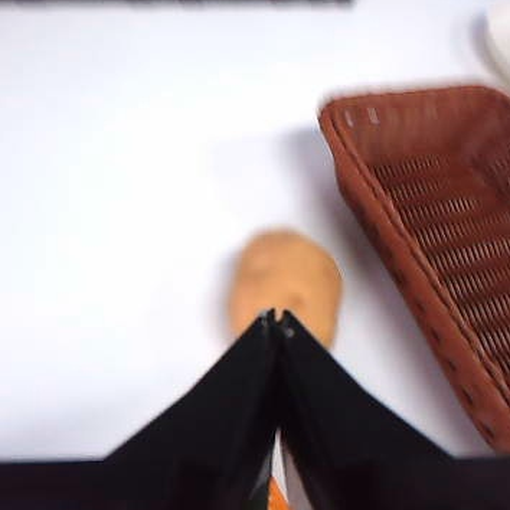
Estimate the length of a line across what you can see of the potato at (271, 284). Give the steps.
Real size ~ 6.6 cm
Endpoints: (229, 281), (344, 291)
Apparent size = sqrt((344 - 229)**2 + (291 - 281)**2) = 115 px
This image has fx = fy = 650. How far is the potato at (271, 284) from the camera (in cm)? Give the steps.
Distance = focal length * real size / apparent size = 650 * 6.6 / 115 = 37.3 cm
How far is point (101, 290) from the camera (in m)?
0.392
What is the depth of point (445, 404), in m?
0.410
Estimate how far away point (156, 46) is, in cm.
54.5
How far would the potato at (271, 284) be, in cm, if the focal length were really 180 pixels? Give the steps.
Distance = focal length * real size / apparent size = 180 * 6.6 / 115 = 10.3 cm
